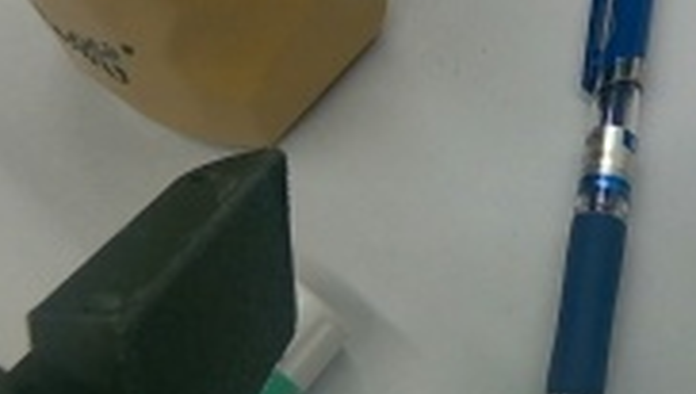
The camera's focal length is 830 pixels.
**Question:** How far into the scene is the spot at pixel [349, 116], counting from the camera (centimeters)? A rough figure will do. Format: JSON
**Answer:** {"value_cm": 20}

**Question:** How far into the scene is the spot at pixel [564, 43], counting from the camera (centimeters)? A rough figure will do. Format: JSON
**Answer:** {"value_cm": 20}

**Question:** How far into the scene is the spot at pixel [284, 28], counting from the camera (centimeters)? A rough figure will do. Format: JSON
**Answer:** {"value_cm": 17}

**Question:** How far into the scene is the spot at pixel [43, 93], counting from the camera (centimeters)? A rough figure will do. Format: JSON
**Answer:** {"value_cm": 23}

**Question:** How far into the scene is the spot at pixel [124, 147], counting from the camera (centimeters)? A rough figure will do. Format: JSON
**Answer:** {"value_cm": 21}

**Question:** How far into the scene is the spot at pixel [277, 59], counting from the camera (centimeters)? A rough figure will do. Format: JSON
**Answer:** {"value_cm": 18}

